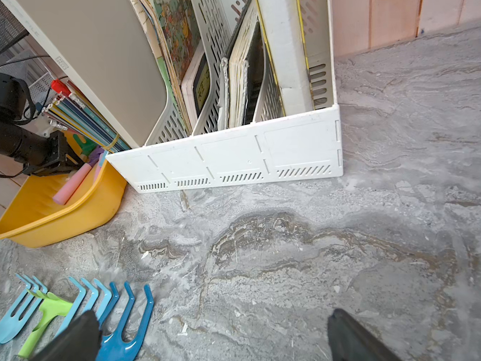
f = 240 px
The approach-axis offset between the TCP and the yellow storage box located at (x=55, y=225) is 263 mm.
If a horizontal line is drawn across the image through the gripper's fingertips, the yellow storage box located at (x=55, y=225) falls above it.
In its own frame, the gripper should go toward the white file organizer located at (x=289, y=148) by 83 mm to the right and 4 mm up.
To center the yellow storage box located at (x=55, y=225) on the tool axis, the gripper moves 268 mm to the left and 140 mm down.
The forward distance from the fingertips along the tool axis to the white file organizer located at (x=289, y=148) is 200 mm.
